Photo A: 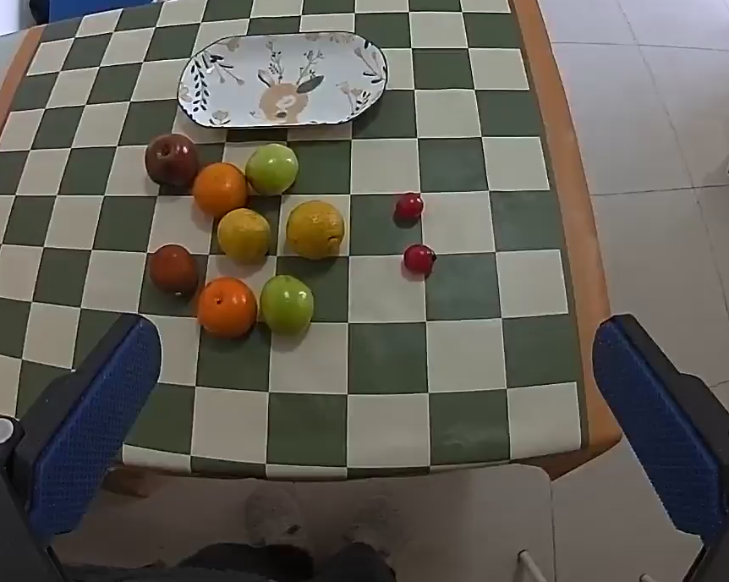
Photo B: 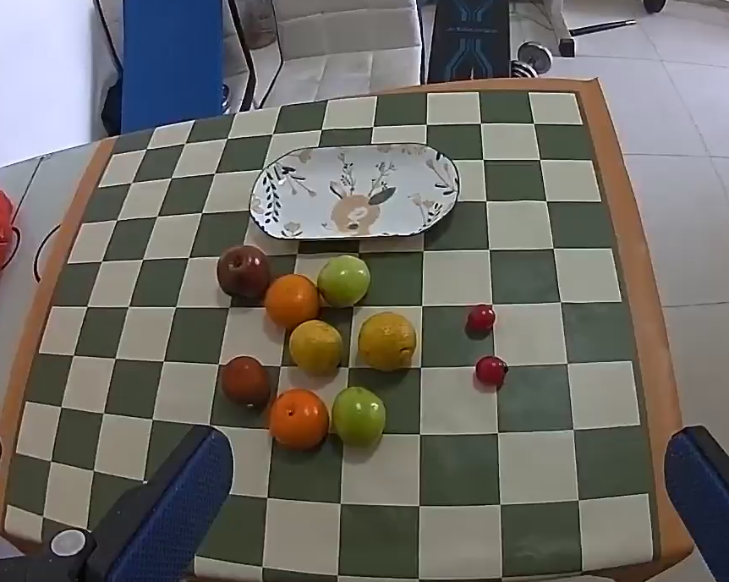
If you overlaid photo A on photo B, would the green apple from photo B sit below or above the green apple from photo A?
below

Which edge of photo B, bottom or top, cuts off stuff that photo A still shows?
bottom

